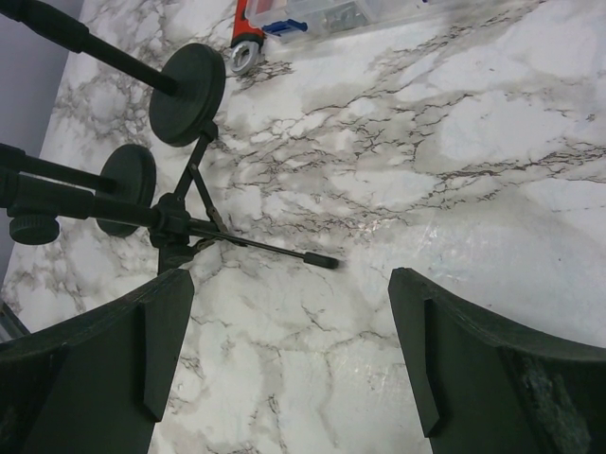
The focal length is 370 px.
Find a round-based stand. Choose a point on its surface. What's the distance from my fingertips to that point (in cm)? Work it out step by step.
Where the fingertips would meet: at (290, 278), depth: about 14.9 cm
Round-based stand: at (177, 115), depth: about 37.3 cm
Ahead = object depth - fingertip depth = 37.3 - 14.9 = 22.4 cm
Right of the fingertips: about -12.3 cm
Down from the fingertips: about -13.4 cm
Distance = sqrt(ahead^2 + right^2 + down^2) = sqrt(22.4^2 + (-12.3)^2 + (-13.4)^2) = 28.9 cm
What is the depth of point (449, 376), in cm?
9.3
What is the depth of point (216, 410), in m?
0.296
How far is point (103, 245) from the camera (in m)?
0.451
